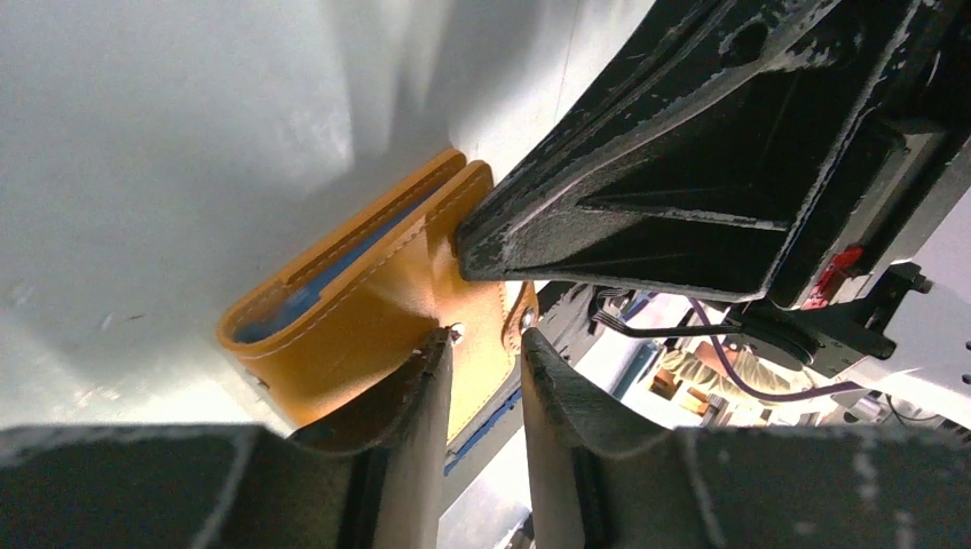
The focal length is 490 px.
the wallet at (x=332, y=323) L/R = left
